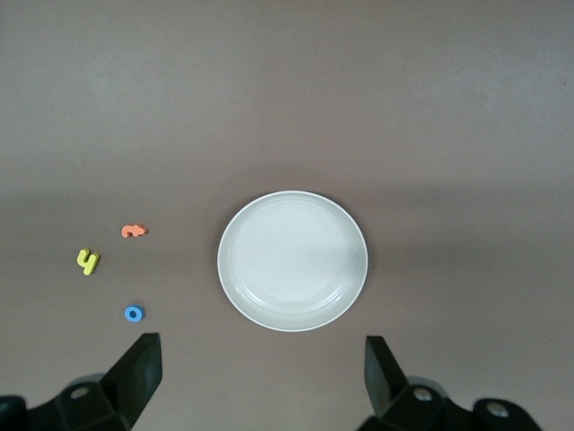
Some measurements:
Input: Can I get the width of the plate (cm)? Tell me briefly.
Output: Measured across, the plate comes to 19.9 centimetres.
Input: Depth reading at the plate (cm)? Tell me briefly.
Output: The range from the camera to the plate is 47.9 centimetres.
